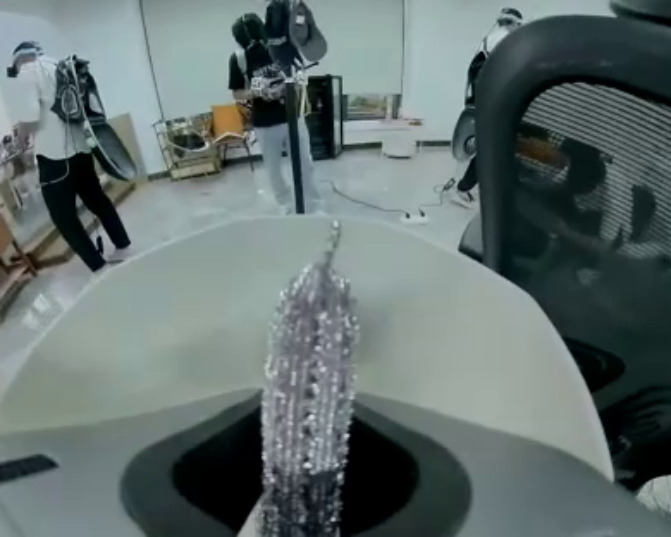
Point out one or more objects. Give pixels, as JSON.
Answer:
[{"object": "silvery mesh scrubber", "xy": [305, 407]}]

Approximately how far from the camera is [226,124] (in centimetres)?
282.1

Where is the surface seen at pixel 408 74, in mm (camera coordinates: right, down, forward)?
(1101, -2755, 3178)

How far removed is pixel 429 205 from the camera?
219.4 centimetres

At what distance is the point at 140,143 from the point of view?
2.773m

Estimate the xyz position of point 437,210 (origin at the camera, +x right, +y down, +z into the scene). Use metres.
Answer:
(0.868, -0.481, 2.116)

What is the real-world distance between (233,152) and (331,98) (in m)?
1.462

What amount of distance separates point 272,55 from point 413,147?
2677 millimetres

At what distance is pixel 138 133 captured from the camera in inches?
106.04

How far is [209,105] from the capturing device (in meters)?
2.867

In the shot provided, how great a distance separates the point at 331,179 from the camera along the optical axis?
8.800ft

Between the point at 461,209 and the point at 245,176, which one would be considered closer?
the point at 461,209

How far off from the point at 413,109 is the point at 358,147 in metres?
1.046

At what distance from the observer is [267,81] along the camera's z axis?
4.305 feet

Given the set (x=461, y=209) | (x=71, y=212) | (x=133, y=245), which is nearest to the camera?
(x=71, y=212)

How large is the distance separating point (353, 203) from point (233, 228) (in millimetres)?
2097

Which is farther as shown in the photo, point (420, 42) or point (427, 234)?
point (420, 42)

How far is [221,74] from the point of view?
267.4 centimetres
